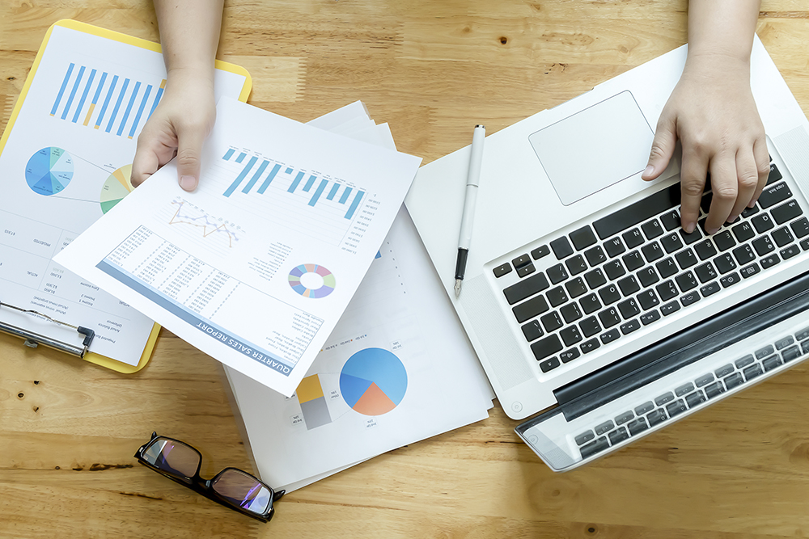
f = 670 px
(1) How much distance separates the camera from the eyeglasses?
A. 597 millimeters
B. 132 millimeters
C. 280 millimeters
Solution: A
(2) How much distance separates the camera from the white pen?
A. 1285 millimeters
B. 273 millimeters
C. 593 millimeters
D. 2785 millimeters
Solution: C
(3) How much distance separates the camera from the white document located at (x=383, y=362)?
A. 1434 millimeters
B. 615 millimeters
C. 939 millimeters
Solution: B
